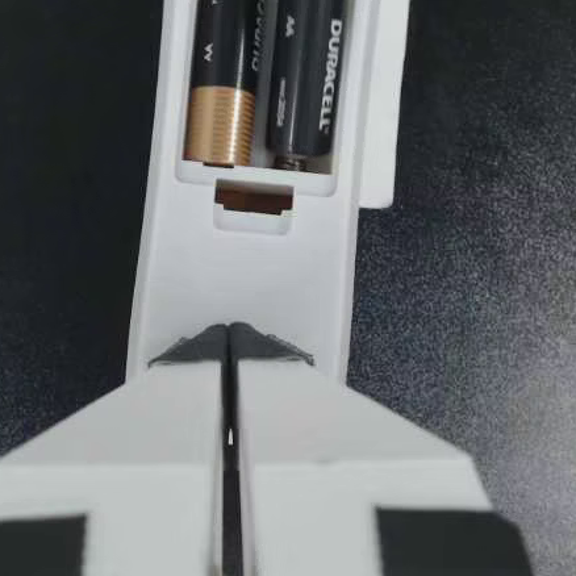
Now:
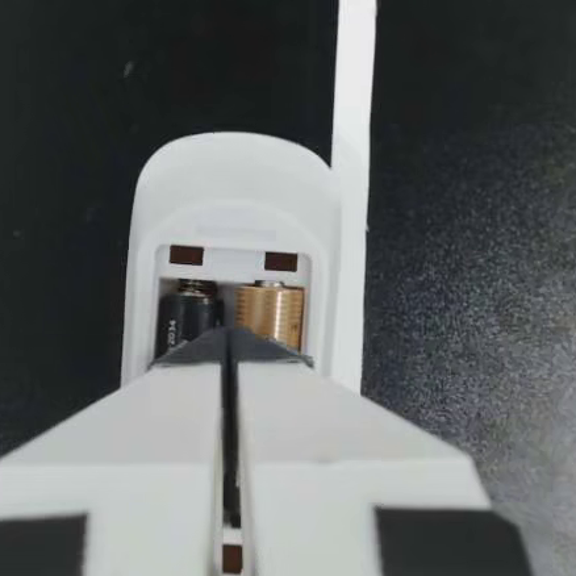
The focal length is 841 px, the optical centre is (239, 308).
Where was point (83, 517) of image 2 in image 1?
on the gripper
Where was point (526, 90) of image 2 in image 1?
out of view
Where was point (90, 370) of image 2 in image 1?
[126, 22]
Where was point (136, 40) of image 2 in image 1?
out of view
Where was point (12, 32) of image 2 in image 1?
out of view
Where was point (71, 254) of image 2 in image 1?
out of view
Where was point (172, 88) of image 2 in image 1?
out of view
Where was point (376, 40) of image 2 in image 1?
out of view
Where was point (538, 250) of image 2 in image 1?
out of view
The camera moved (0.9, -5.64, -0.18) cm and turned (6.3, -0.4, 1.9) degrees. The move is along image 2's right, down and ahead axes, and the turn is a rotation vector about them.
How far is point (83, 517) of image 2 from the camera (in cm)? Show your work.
Match in image 1: it moves with the camera, so can't triangulate
Depth by eye ~ 6.0 cm
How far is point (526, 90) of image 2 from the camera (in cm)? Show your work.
Match in image 1: out of view, so can't triangulate
Depth by eye ~ 19.7 cm
